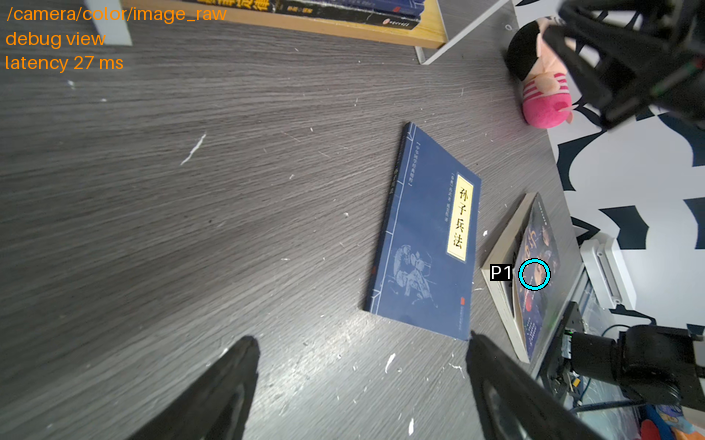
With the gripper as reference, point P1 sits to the right.
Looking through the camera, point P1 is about 37.7 centimeters away.
